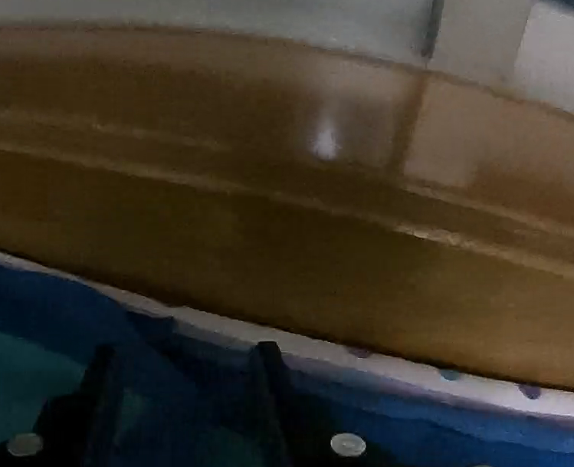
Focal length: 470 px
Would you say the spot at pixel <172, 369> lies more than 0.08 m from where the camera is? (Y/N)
Y

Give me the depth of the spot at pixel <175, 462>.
0.133 m

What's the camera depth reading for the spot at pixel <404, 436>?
0.147 m

